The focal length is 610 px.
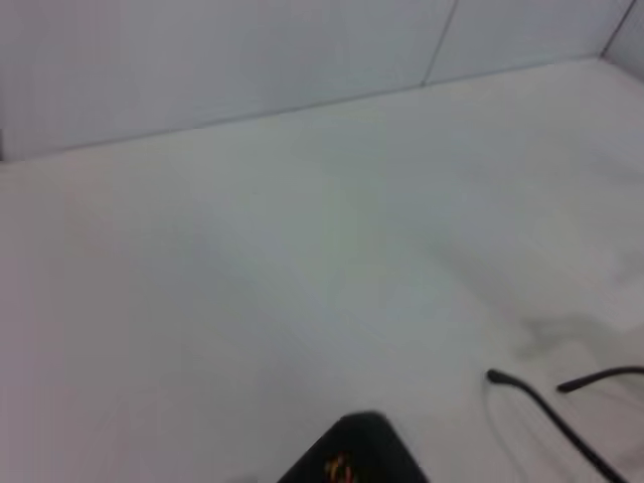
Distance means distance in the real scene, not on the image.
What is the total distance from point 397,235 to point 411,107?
19.4 cm

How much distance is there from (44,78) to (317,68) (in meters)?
0.207

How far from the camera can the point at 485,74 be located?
2.166 ft

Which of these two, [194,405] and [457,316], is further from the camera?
[457,316]

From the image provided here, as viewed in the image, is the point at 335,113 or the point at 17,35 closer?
the point at 17,35

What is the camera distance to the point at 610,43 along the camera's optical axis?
2.637 feet

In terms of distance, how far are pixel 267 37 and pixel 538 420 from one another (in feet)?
0.979

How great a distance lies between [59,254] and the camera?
33.3 centimetres

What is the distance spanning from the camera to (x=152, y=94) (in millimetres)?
407

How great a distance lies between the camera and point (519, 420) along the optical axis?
32.9 cm

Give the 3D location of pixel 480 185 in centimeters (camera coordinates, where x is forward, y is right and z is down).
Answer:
(49.8, 13.4, -4.8)

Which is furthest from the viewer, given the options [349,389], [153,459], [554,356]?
[554,356]

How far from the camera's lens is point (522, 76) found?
2.273ft

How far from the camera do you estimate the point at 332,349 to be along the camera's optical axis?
13.04 inches

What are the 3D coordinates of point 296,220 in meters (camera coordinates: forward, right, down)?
(0.405, -0.013, -0.016)

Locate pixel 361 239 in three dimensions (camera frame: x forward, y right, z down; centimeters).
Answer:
(40.7, 3.1, -0.3)

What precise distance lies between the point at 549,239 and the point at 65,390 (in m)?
0.351

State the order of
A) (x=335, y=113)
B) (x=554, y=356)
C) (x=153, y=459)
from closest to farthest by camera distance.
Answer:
(x=153, y=459), (x=554, y=356), (x=335, y=113)

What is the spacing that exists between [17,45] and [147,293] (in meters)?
0.151

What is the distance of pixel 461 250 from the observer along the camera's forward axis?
427 millimetres

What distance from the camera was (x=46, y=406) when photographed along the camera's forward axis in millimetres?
269

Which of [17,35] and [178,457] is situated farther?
[17,35]

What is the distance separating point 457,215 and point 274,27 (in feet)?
0.618
